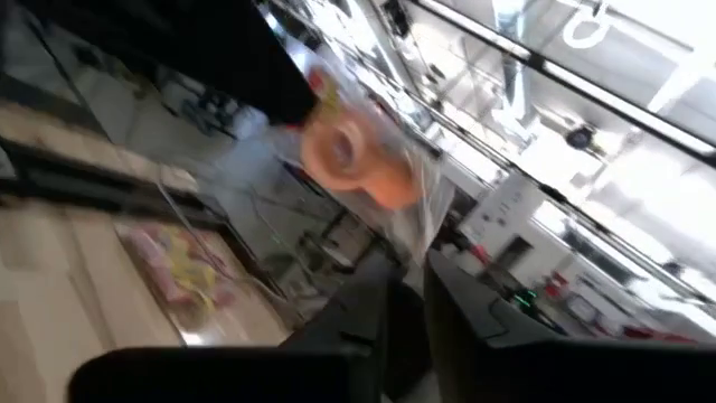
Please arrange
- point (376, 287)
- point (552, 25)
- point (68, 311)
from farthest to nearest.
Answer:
point (552, 25) > point (68, 311) > point (376, 287)

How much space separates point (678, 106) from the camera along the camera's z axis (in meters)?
2.471

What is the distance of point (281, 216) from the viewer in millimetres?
3760

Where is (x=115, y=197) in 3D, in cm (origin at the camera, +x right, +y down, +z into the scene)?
(-29.5, -0.7, 43.4)

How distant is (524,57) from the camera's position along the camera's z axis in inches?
99.98

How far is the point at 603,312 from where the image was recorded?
11.392 ft

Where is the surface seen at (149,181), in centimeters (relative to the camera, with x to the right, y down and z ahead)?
(-30.9, -3.1, 52.6)

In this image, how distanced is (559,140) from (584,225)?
909 mm

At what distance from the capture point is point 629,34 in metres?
2.478

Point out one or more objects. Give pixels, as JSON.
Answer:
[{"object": "wrapper", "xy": [431, 234]}]

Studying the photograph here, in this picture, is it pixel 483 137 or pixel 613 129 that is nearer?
pixel 613 129

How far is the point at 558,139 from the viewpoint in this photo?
3.793 m

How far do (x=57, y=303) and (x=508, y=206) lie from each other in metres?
4.073

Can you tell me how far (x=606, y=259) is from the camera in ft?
11.660

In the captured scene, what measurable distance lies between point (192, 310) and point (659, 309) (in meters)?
4.262

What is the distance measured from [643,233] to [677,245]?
27.0cm

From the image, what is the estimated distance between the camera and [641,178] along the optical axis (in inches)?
131.58

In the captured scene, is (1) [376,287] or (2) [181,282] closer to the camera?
(1) [376,287]
